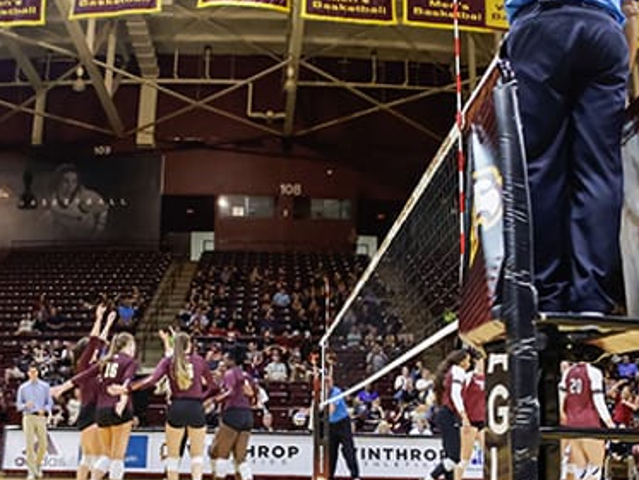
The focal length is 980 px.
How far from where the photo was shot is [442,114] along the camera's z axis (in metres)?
30.3

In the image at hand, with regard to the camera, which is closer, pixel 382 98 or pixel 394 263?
pixel 394 263

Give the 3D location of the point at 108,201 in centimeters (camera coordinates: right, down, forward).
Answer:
(-639, -114, 2970)

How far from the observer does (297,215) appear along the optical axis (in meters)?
29.9

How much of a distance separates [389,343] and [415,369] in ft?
28.7

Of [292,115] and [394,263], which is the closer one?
[394,263]

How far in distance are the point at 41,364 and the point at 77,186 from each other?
414 inches

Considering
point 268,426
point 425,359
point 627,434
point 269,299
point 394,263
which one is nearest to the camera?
point 627,434

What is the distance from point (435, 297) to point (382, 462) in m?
11.8

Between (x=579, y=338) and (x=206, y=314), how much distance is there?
21.8 m

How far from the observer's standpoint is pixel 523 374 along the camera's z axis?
244 cm

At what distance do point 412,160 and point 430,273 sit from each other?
80.1ft

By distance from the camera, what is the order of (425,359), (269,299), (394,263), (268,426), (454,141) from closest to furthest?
1. (454,141)
2. (394,263)
3. (425,359)
4. (268,426)
5. (269,299)

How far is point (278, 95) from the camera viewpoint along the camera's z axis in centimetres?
2940

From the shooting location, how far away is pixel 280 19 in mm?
26424

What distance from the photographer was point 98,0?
1671 centimetres

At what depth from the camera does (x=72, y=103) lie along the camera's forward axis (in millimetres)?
29889

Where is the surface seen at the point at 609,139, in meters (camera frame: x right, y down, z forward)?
(0.84, -0.29, 2.92)

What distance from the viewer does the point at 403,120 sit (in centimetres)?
2981

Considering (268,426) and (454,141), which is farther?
(268,426)

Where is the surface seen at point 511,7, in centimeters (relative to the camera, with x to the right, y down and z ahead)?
(58, -70, 307)

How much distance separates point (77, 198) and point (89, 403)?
2060 cm

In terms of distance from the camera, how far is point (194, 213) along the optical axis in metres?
30.1
